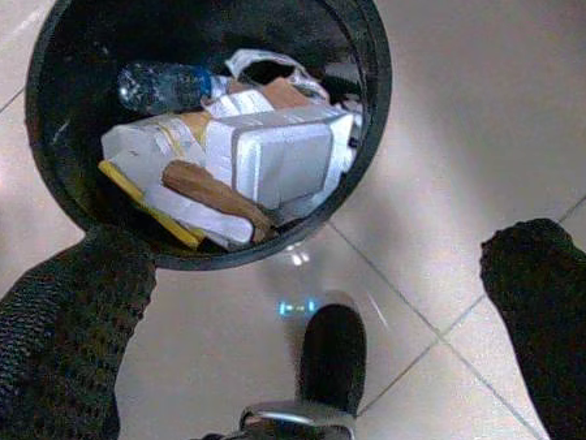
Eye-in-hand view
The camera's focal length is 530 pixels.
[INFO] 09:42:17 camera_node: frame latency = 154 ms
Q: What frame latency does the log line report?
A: The log line reports a frame latency of 154 ms.
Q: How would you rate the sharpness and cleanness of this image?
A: Rather soft and grainy.
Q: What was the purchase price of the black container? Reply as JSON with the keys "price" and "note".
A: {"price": null, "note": "The price can't be told from the photo."}
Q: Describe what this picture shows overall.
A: A round black container holding discarded items, including a plastic bottle and pale packaging, stands on a light tiled floor. Dark textured gripper fingers reach in from the left and right edges. A dark rounded part and a metallic piece are visible at the bottom.
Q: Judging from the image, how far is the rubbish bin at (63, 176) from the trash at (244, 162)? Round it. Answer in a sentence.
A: The 3D distance between the rubbish bin at (63, 176) and the trash at (244, 162) comes to 14 centimetres.
